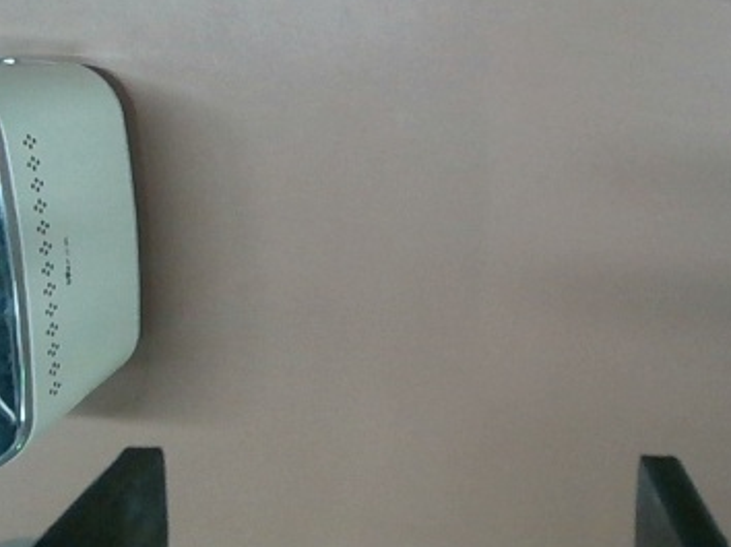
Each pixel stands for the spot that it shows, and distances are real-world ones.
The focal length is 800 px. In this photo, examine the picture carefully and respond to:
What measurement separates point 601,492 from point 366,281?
26.1cm

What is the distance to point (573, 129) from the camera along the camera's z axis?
584 millimetres

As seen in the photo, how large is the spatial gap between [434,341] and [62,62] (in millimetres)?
362

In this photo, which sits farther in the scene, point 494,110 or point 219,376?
point 219,376

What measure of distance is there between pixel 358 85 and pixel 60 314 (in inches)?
10.23

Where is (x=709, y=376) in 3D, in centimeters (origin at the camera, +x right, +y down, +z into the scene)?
(27.3, 8.3, 62.0)

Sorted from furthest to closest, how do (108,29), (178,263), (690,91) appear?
(178,263), (108,29), (690,91)

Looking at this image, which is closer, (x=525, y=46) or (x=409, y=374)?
(x=525, y=46)

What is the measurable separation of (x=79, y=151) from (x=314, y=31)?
187 millimetres

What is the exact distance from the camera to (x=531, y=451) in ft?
2.166

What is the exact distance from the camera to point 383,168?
0.616 meters

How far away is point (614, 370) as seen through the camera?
2.068 ft

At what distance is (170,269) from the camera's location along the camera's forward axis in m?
0.666

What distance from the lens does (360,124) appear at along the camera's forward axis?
2.000 ft

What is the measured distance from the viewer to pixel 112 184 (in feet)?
1.960

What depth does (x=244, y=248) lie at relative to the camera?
0.651 m

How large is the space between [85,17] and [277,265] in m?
0.240

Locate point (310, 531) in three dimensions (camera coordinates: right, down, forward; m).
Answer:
(-0.044, 0.218, 0.712)

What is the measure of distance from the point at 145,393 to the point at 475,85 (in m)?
0.373

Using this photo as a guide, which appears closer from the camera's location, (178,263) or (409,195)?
(409,195)

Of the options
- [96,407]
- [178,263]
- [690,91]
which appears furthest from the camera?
[96,407]

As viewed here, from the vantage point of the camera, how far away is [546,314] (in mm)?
627

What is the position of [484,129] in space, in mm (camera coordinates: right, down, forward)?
(90, -110, 595)
